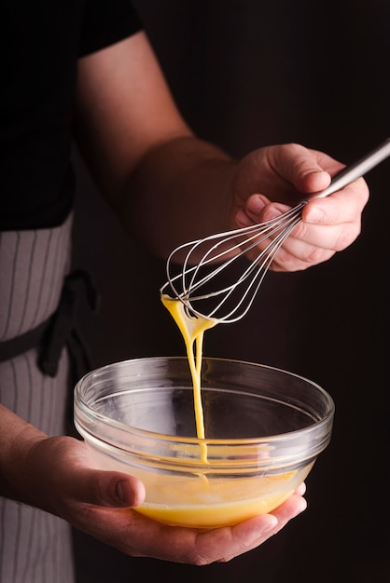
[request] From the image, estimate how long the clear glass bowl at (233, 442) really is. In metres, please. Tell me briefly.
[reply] Approximately 0.193 m.
